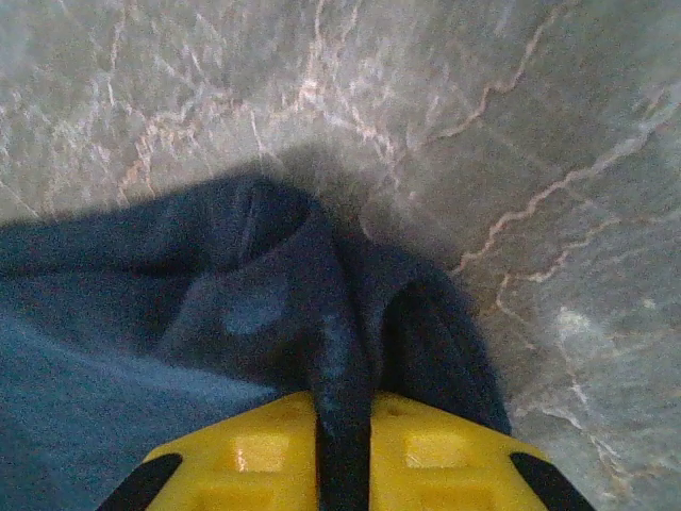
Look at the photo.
Estimate, in the real 3D scene, the distance from the spot at pixel (380, 263) to the spot at pixel (36, 23). Report lengths in cm.

~7.9 centimeters

So how far away from us is the spot at pixel (259, 270) in this picture in cm?

That's 7.9 centimeters.

The spot at pixel (28, 485) or the spot at pixel (505, 313), which one's closer?

Should be the spot at pixel (505, 313).

Where along the depth axis is the spot at pixel (438, 131), counting from the camera in cm?

The camera is 6.2 centimeters from the spot at pixel (438, 131).

Work out how far the spot at pixel (36, 23) is from the camera's viewpoint. Report lengths in cm.

7.8 centimeters.

Estimate the distance between the camera and the spot at pixel (553, 196). Report lengths in cm.

The camera is 6.1 centimeters from the spot at pixel (553, 196).

